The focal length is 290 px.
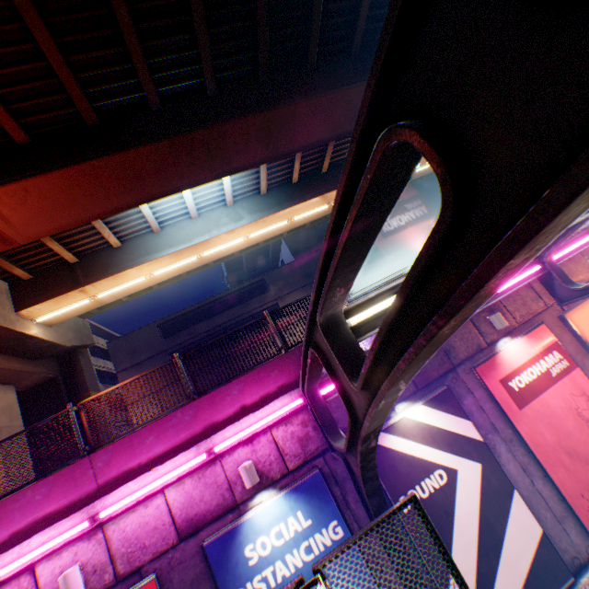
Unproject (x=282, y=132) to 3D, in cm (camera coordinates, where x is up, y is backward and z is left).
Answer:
(556, -1009, 43)

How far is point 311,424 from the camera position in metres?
6.73

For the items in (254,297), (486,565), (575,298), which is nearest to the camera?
(486,565)

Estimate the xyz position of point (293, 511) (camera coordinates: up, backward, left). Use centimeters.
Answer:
(-443, -602, 3)

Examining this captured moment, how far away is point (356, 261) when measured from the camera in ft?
7.18

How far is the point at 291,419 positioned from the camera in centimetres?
673

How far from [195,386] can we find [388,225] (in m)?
32.8

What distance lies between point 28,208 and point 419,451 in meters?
11.8

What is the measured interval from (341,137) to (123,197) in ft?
27.5

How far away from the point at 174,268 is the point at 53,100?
7.53 m

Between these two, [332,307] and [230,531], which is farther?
[230,531]

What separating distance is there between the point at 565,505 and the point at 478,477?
2176mm

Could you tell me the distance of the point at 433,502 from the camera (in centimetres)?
633

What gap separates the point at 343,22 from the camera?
379 inches

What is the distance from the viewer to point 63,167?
7.68 m

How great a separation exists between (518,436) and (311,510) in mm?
5216

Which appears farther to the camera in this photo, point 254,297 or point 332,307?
point 254,297

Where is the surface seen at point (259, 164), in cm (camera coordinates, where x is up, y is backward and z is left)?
(482, -1091, 128)

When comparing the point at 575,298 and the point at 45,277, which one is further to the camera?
the point at 45,277

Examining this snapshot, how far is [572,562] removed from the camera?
6320mm

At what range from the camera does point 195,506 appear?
19.6 ft

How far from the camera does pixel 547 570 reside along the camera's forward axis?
611cm

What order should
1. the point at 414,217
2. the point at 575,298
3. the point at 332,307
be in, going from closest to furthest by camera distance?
the point at 332,307 < the point at 575,298 < the point at 414,217
